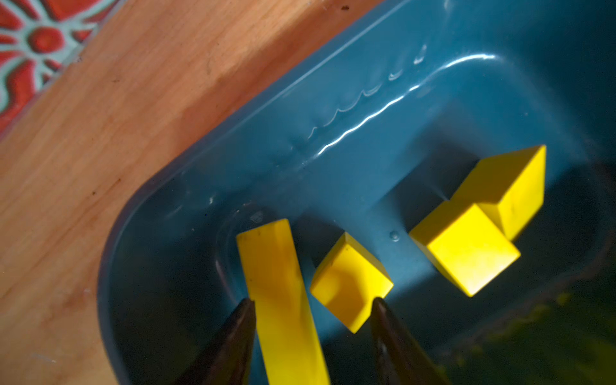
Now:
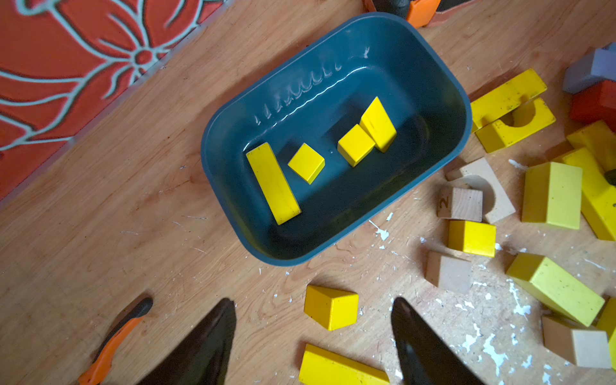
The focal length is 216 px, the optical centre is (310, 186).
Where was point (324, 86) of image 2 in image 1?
[383, 100]
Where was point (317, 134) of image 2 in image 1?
[366, 201]
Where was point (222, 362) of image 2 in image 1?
on the gripper
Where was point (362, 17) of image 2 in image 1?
out of view
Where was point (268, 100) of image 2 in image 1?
[263, 147]
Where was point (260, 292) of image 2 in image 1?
out of view
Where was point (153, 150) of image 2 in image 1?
[71, 215]
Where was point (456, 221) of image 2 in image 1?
out of view
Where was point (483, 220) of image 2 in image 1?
out of view
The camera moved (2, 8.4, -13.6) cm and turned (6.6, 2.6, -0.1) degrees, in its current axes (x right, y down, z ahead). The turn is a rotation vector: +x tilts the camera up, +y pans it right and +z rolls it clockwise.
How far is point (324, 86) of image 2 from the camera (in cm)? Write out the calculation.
Same point in image 1: (383, 100)
Lens distortion: small
Corrected for the turn = (383, 100) rotated by (-6.6, -2.6, 0.1) degrees = (370, 129)
Parallax in x = 370 - 324 = 46 px
Pixels from centre = 370 - 310 = 60 px
Depth = (focal length * move right - pixels from centre * move ahead) / parallax = (216 * 2 - 60 * (-13.6)) / 46 = (432 - (-816)) / 46 = 1248 / 46 = 27.1 cm
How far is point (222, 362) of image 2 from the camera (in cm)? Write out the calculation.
Same point in image 1: it moves with the camera, so can't triangulate
Depth by eye ≈ 8.5 cm
